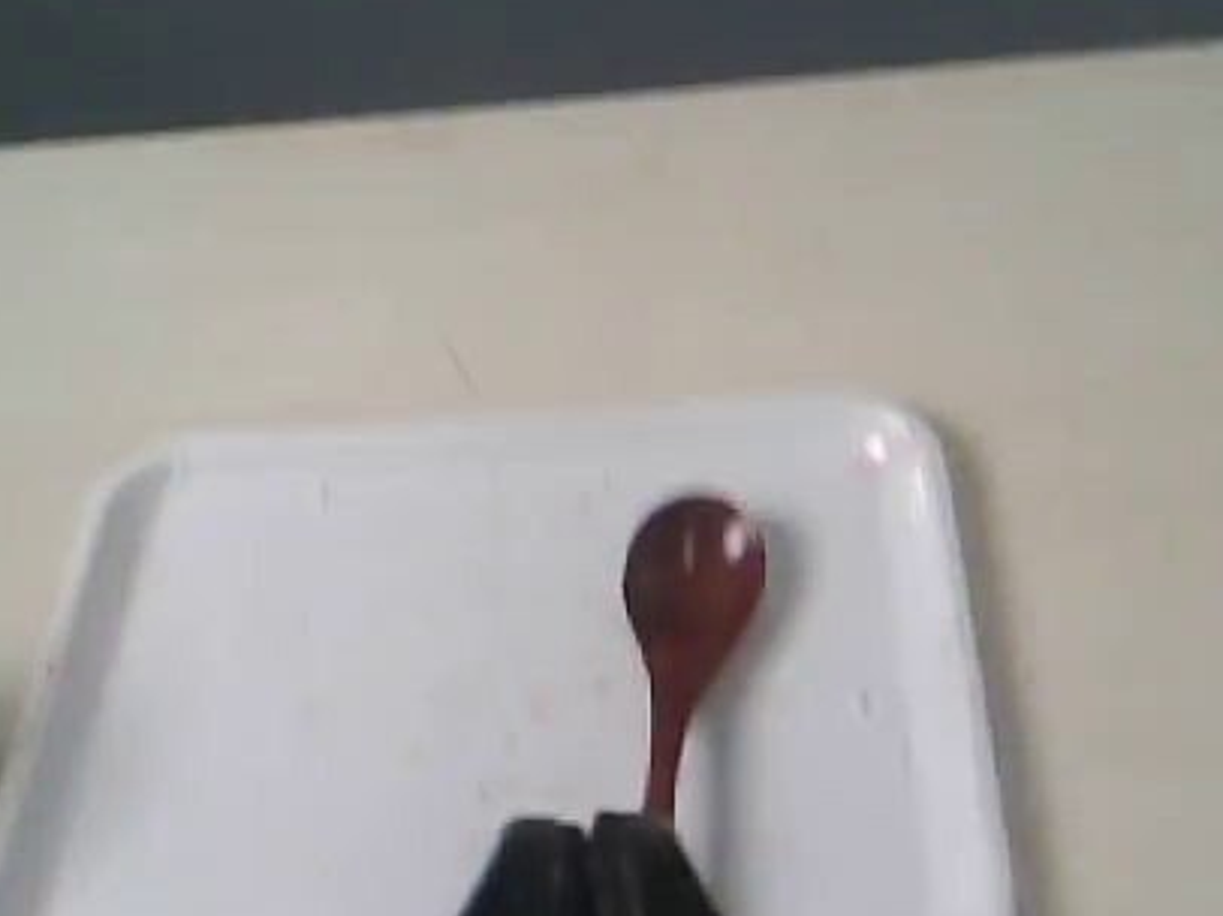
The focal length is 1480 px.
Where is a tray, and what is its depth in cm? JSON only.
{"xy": [344, 649], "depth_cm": 43.2}
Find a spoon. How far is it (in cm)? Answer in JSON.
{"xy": [694, 570], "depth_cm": 41.6}
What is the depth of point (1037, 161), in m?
0.529
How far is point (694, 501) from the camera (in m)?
0.425
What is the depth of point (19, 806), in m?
0.404
